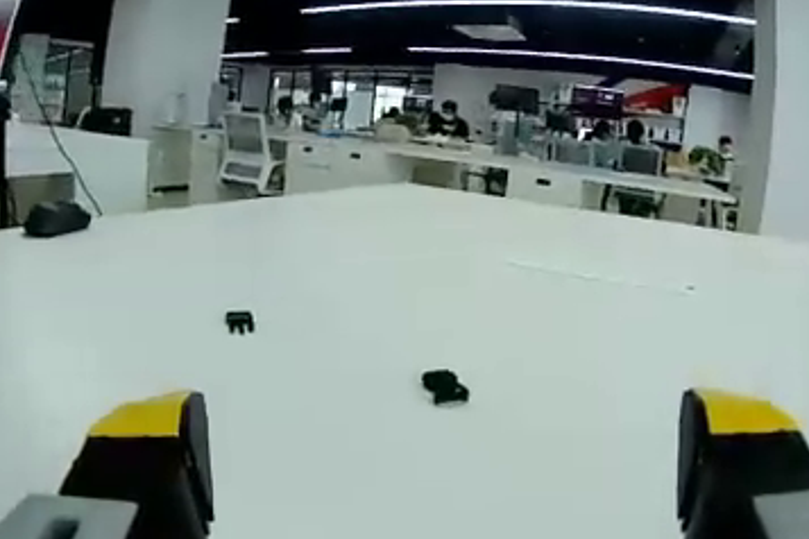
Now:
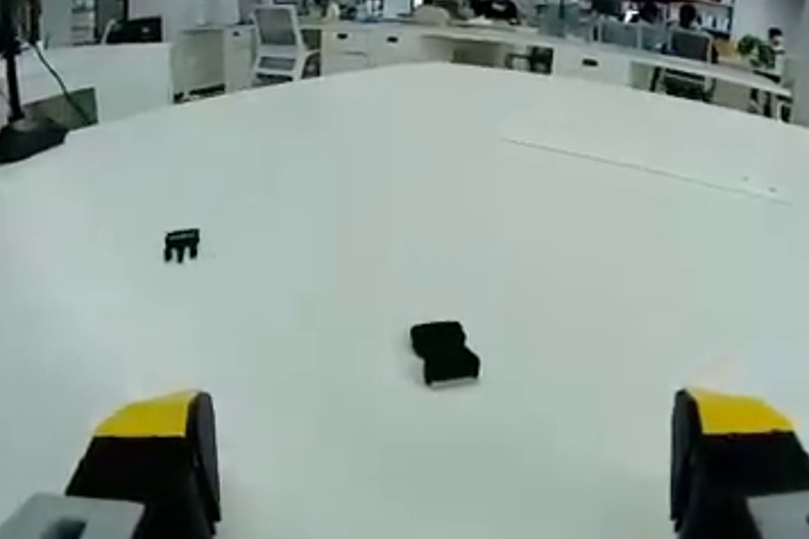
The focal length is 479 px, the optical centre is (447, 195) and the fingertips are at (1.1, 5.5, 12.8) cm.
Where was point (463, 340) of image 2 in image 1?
[459, 383]
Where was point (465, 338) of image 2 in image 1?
[460, 382]
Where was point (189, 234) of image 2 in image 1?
[244, 315]
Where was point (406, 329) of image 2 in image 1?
[417, 374]
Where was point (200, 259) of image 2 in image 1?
[254, 333]
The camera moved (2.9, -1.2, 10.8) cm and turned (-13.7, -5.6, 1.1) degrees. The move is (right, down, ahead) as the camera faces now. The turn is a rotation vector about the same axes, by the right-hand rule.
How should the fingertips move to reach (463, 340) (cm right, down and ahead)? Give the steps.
Match in image 1: (459, 383)
Lens distortion: too large to triangulate
Depth by eye ~ 17.2 cm
Right of the camera ~ 0.6 cm
Down from the camera ~ 5.4 cm
Offset = (right, down, depth) - fingertips = (0.6, 5.4, 17.2) - (1.1, 5.5, 12.8) = (-0.5, -0.1, 4.4) cm
Would closing now pinch that exact spot? no
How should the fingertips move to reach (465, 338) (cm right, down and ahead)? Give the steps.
Match in image 1: (460, 382)
Lens distortion: too large to triangulate
Depth by eye ~ 17.4 cm
Right of the camera ~ 0.7 cm
Down from the camera ~ 5.4 cm
Offset = (right, down, depth) - fingertips = (0.7, 5.4, 17.4) - (1.1, 5.5, 12.8) = (-0.4, -0.1, 4.6) cm
Would closing now pinch that exact spot? no
